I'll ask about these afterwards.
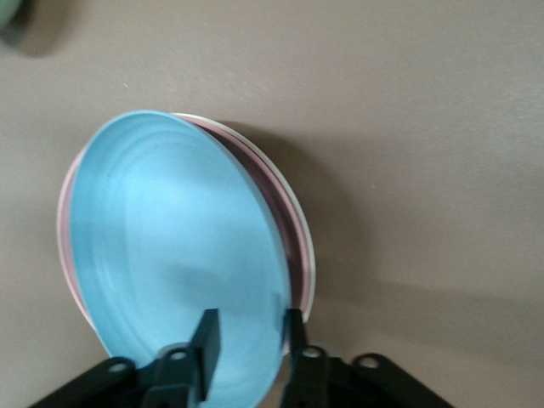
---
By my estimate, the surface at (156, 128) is 19.0 cm from the camera.
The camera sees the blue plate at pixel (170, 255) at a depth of 22.0 cm.
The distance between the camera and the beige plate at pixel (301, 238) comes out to 18.5 cm.
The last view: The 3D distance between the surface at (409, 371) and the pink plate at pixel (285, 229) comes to 12.5 cm.
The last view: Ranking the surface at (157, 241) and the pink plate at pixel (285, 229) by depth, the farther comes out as the surface at (157, 241).
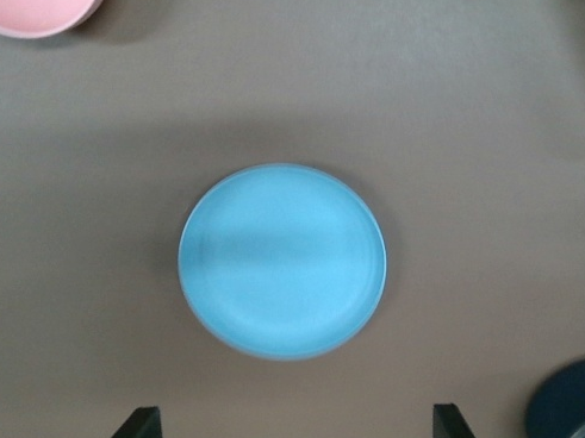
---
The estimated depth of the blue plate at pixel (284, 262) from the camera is 46.4 cm.
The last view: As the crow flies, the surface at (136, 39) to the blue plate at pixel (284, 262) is 24.0 cm.
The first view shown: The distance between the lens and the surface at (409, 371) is 20.9 cm.
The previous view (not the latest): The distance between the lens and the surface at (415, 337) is 20.5 cm.
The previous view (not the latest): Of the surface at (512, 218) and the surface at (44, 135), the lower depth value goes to the surface at (512, 218).
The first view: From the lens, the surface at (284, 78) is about 20.3 cm away.
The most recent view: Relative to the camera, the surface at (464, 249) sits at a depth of 45.1 cm.
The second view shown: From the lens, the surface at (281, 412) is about 51.6 cm away.
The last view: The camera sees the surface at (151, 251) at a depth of 47.0 cm.
